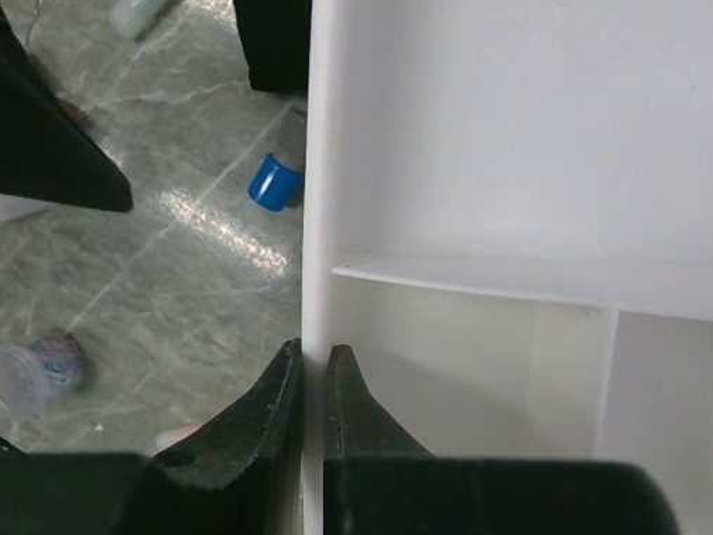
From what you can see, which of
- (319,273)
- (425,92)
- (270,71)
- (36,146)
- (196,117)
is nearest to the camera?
(319,273)

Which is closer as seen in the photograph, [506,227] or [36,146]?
[506,227]

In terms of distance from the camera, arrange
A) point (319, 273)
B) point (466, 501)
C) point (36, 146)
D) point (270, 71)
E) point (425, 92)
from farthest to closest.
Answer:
1. point (270, 71)
2. point (36, 146)
3. point (425, 92)
4. point (319, 273)
5. point (466, 501)

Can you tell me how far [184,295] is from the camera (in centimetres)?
42.4

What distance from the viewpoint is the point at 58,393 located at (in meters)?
0.437

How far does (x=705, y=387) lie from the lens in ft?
0.575

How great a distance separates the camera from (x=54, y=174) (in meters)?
0.212

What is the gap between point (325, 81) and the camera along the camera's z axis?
13.4cm

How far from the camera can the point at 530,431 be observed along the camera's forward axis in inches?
6.81

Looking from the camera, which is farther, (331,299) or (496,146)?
(496,146)

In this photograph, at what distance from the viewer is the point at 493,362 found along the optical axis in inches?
6.68

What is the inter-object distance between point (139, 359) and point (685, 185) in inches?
15.84

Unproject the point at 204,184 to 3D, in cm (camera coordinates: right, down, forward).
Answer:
(-11.2, -6.1, 40.4)

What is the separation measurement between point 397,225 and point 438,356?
4.1 centimetres

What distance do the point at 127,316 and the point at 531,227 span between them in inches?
14.44

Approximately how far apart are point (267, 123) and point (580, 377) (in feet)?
0.934

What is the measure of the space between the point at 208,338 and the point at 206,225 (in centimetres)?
8.8

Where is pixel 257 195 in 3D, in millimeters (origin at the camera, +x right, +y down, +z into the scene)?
(-66, -48, 369)

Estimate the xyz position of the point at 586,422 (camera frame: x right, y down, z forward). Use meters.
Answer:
(0.070, 0.048, 0.170)

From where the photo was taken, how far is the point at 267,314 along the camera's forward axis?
0.410m

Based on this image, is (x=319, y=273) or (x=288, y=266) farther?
(x=288, y=266)

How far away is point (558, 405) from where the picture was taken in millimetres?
171

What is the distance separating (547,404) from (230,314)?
29.0cm
